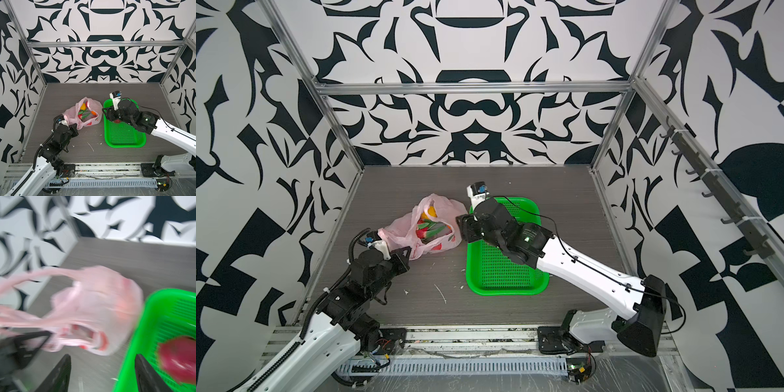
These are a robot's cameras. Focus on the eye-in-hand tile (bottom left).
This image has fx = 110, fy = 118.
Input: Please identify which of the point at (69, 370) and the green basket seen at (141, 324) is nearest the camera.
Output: the point at (69, 370)
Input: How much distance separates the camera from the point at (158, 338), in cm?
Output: 32.2 cm
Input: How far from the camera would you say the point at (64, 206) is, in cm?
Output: 64.5 cm
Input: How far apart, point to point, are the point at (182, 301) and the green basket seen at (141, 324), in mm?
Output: 123 mm
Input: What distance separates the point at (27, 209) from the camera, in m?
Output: 0.536 m
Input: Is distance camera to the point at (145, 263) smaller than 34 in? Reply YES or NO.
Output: YES
